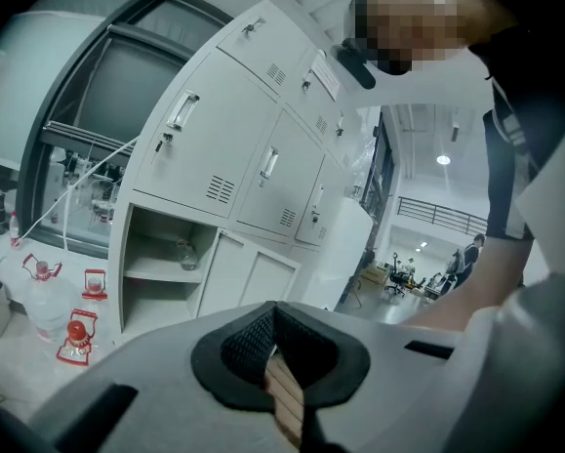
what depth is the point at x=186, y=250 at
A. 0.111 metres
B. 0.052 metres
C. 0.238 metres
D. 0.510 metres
D
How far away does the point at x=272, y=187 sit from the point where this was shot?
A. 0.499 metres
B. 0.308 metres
A
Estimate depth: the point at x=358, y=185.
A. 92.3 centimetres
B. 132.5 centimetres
A
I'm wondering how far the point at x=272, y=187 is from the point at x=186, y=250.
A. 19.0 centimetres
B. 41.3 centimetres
B
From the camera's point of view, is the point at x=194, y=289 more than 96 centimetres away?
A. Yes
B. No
B
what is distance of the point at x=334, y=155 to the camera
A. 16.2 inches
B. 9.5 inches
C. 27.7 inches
C
